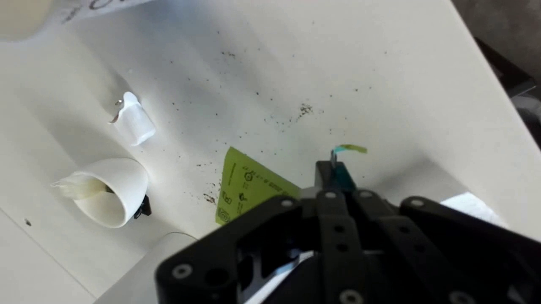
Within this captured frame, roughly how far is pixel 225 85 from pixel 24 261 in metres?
0.554

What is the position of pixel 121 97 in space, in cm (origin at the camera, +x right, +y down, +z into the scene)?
(-13.7, -5.0, 28.1)

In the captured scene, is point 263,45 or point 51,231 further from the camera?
point 51,231

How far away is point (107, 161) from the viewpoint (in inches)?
11.89

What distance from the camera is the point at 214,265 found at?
0.089m

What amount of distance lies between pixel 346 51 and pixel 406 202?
111mm

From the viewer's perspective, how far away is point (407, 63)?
0.615 ft

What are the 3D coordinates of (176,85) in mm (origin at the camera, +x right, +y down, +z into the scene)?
(-79, -56, 254)

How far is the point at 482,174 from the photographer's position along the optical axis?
7.94 inches

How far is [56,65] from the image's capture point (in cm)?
29.2

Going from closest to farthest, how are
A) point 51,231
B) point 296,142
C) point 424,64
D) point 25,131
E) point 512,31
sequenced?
point 424,64 < point 296,142 < point 25,131 < point 51,231 < point 512,31

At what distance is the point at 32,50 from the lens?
0.294 metres

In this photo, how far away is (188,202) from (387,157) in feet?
0.654

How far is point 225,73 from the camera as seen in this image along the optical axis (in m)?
0.233

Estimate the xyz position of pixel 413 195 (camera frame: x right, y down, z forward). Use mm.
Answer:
(103, 31, 225)

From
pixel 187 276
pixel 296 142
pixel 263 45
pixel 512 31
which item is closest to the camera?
pixel 187 276

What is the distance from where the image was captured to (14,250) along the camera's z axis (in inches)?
20.91

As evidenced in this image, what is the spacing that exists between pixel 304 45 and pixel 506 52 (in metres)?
0.894

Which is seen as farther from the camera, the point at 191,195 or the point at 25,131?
the point at 25,131

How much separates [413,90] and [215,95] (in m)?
0.143

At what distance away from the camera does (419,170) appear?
0.215 m

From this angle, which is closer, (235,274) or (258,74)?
(235,274)

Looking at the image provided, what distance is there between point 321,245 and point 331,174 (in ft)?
0.227
